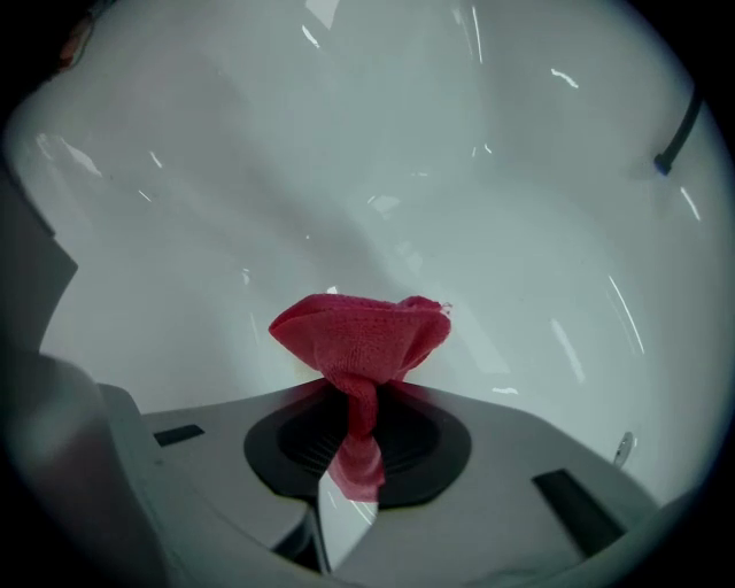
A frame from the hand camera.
Q1. Find out if the spot at <409, 291> is farther than 25 cm from the camera
Return a boolean.
A1. False

Q2. Pick the farther one: the spot at <365, 325> or the spot at <302, 291>.
A2. spot at <302, 291>

Q3. Is it more than 19 cm from the camera to the spot at <391, 371>? Return a boolean.
A3. False

Q4. For this image, determine the depth of the spot at <418, 397>. Give it in cm.
A4. 7.4

Q5. Depth estimate for the spot at <326, 333>, please. Give it in cm.
A5. 8.8

Q6. Tell me if the spot at <357, 322> is nearer to the camera than 6 cm. Return a boolean.
A6. False

